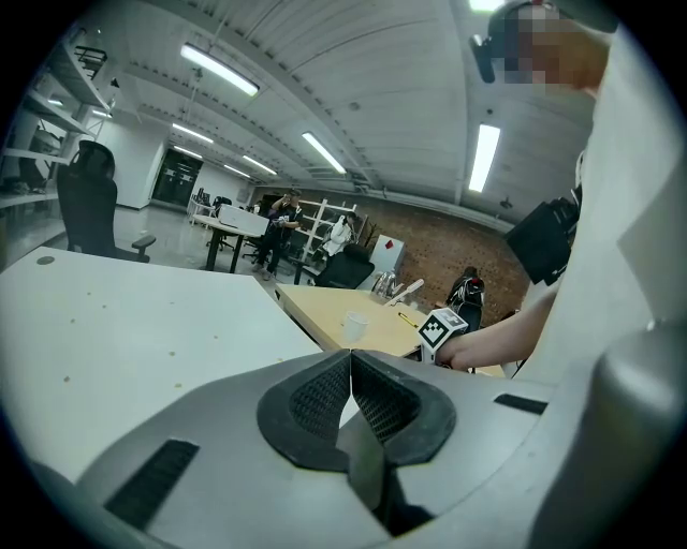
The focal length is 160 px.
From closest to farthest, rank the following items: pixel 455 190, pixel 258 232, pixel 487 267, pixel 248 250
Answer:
pixel 258 232, pixel 455 190, pixel 487 267, pixel 248 250

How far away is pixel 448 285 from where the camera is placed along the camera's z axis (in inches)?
115.68

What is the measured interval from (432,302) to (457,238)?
143.4 centimetres

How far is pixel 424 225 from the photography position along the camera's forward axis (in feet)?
10.675

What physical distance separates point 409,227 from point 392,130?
6.616 ft

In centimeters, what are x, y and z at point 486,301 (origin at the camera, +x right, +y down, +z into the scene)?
(274.1, 57.9, 256.6)

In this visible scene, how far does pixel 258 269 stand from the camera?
2864mm

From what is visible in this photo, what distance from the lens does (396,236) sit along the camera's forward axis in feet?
11.500

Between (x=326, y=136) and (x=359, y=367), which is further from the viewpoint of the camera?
(x=326, y=136)

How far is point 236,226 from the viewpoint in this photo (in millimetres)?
1872

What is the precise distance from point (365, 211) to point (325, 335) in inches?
152.95

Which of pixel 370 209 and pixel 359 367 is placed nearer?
pixel 359 367

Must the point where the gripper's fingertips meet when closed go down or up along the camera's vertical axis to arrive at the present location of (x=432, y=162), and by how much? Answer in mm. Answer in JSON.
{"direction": "up", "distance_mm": 1843}

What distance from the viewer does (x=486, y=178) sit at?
146.4cm

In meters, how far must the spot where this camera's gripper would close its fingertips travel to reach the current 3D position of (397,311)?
0.913

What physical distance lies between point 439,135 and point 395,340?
2.498m

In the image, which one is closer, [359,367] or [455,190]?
[359,367]

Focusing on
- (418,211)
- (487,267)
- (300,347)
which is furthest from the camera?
(418,211)

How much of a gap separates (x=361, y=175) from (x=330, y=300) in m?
3.762

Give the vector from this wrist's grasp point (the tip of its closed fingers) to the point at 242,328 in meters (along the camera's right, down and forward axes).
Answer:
(-0.236, 0.070, 0.200)

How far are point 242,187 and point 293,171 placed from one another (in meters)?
1.922

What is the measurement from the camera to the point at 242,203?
4650 millimetres

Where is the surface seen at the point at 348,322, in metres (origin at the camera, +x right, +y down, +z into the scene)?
(0.005, 0.142, 0.449)

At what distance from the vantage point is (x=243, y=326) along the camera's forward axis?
1.042ft

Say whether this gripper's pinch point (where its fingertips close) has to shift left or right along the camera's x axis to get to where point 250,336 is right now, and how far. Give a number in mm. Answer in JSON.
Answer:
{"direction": "left", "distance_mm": 210}

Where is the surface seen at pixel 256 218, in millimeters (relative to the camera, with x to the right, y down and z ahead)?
(-1227, -738, 1979)

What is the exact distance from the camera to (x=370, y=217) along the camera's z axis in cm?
381.9
